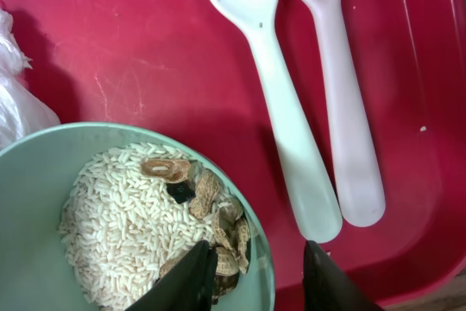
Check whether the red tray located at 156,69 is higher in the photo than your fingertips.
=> yes
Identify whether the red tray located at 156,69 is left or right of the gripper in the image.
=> left
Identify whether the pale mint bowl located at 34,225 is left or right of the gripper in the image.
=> left
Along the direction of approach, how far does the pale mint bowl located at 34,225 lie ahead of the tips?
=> 2.9 centimetres
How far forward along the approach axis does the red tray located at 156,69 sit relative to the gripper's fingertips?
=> 6.7 centimetres
